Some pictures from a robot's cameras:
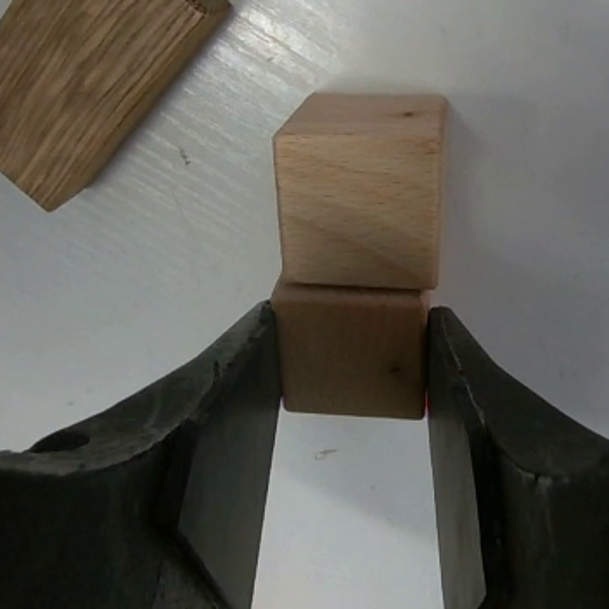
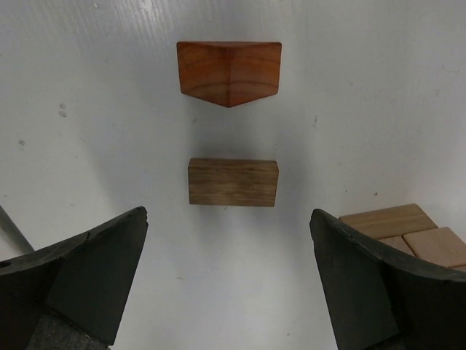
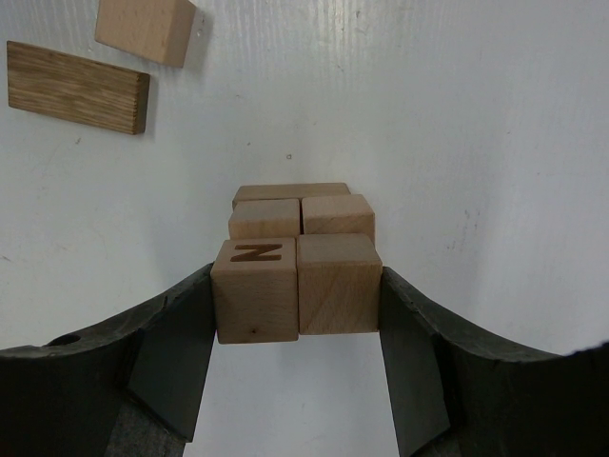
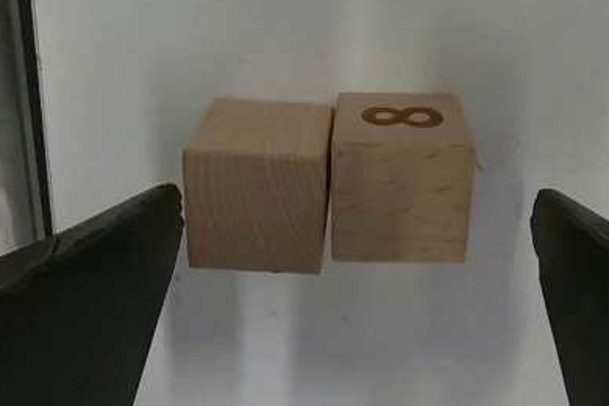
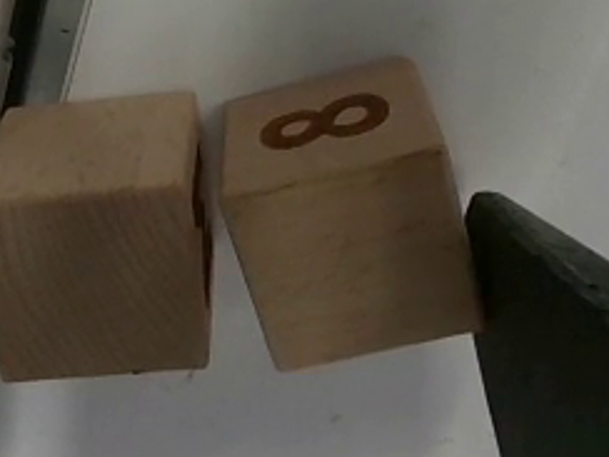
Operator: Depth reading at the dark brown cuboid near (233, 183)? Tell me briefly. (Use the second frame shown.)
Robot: The depth is 0.190 metres.
